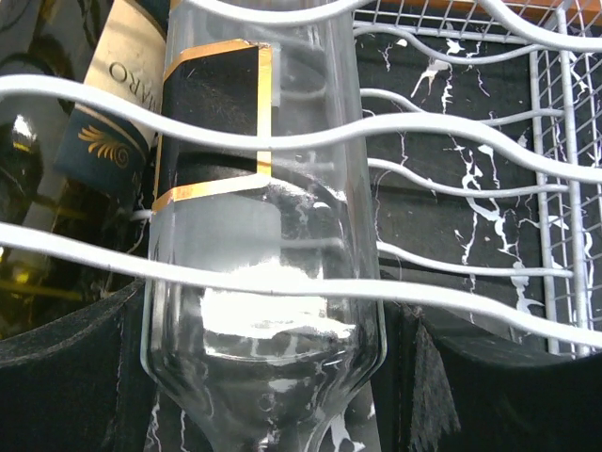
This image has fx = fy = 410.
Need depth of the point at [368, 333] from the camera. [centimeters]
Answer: 10.2cm
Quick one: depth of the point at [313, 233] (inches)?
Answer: 4.2in
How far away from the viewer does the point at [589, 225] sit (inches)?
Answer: 8.2in
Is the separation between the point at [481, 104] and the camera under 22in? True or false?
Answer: True
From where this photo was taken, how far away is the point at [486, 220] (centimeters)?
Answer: 20.8cm
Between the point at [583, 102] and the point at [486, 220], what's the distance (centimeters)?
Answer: 7.9cm
